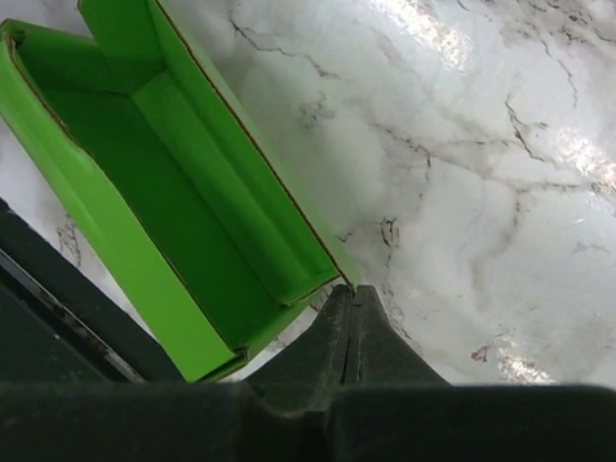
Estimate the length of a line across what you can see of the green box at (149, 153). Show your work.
Actual size ≈ 12.9 cm
Edge pixels: (62, 32), (278, 332)
Apparent size = √((278 - 62)² + (332 - 32)²) = 370 px
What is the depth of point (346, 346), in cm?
9.8
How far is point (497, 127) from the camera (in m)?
0.210
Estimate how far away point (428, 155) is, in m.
0.217
